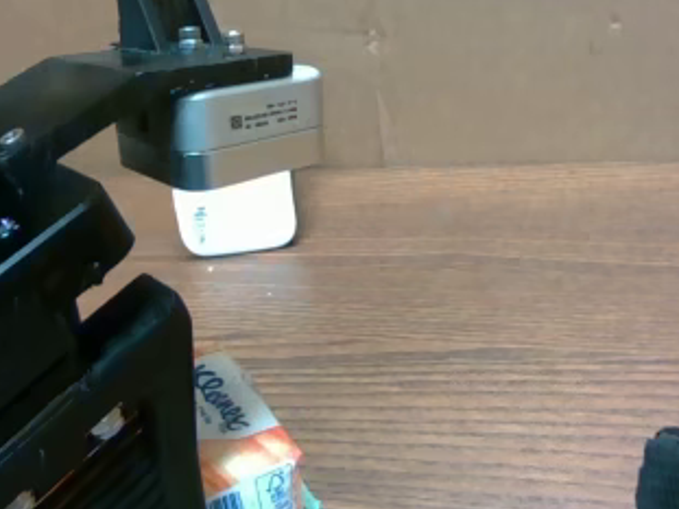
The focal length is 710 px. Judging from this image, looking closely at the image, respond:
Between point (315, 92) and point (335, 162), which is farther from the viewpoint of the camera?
point (335, 162)

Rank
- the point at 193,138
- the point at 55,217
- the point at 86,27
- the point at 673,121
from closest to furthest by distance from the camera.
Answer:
1. the point at 55,217
2. the point at 193,138
3. the point at 673,121
4. the point at 86,27

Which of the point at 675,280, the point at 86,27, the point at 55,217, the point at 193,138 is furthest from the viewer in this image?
the point at 86,27

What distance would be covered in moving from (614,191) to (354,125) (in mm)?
226

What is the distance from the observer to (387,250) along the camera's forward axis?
0.52 m

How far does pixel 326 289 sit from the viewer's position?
0.48 m

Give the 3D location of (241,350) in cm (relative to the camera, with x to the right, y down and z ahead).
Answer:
(-6.0, 5.8, 43.6)

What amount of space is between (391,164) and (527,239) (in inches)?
7.12

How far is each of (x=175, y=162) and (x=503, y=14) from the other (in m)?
0.46

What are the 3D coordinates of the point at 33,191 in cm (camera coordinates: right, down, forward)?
(-5.9, -1.2, 13.4)

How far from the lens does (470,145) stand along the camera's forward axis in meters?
0.62

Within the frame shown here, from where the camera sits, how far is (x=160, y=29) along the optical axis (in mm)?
167

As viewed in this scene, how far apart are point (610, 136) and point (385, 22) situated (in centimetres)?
20.6

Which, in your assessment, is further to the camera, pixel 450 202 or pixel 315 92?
pixel 450 202

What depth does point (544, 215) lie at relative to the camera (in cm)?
53.1

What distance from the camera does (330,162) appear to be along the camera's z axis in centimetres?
66.6

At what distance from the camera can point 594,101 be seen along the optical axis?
572 millimetres

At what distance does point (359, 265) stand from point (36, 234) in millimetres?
388

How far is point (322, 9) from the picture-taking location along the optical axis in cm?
59.1

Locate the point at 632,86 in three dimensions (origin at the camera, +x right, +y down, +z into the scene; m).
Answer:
(0.229, -0.133, 0.558)

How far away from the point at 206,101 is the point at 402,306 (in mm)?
315

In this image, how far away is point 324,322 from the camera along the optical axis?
0.45m

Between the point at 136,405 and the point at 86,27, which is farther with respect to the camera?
the point at 86,27
